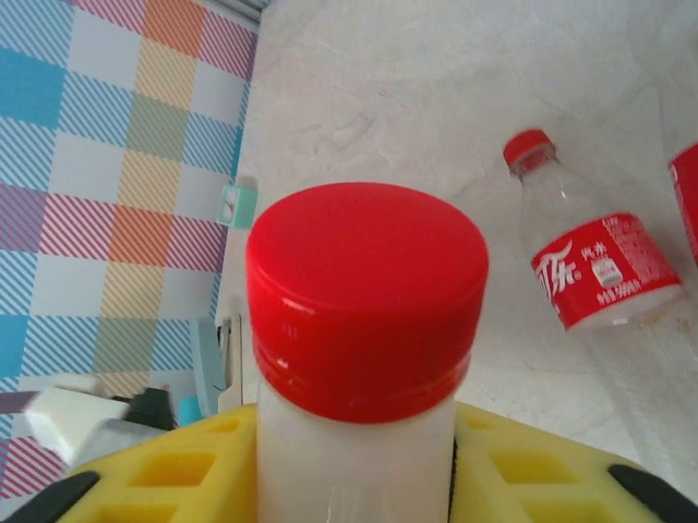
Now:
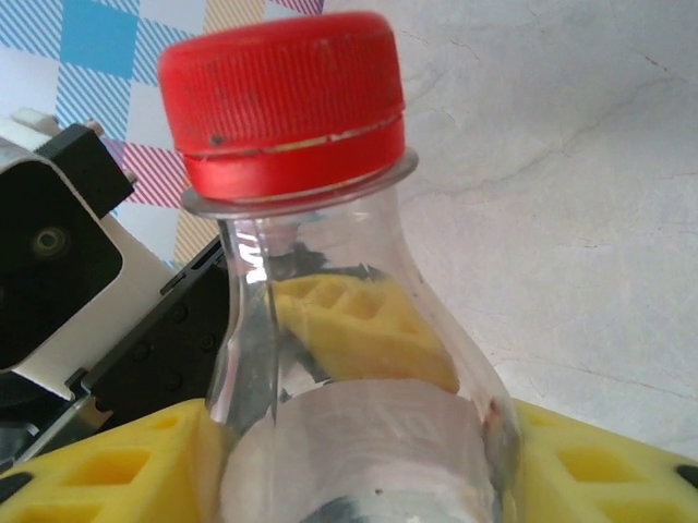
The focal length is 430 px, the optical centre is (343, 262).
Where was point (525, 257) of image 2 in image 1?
hidden
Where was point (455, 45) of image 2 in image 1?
[382, 96]
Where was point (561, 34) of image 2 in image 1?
[473, 85]
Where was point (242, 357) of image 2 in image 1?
moved
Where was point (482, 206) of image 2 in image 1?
hidden
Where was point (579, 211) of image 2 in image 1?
[506, 229]
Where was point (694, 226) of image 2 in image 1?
hidden
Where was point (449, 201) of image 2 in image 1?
hidden
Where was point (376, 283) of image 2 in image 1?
moved
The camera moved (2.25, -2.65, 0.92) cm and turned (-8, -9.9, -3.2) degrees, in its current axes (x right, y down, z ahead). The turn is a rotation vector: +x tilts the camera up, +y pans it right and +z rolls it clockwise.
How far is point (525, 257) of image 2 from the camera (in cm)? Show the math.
In image 1: hidden, so can't triangulate
Depth by eye ≈ 31.8 cm
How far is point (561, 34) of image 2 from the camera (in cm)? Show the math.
In image 1: (473, 85)
Lens distortion: small
Without the rotation = (473, 85) rotated by (8, 9.9, 3.2) degrees = (587, 4)
Parallax in y = 4 - 34 = -30 px
Pixels from centre = 4 - 262 = -258 px
Depth = (focal length × move down - pixels from centre × move ahead) / parallax = (430 × (-2.65) - (-258) × 0.92) / (-30) = (-1139.5 - (-237.36)) / (-30) = -902.14 / (-30) = 30.1 cm
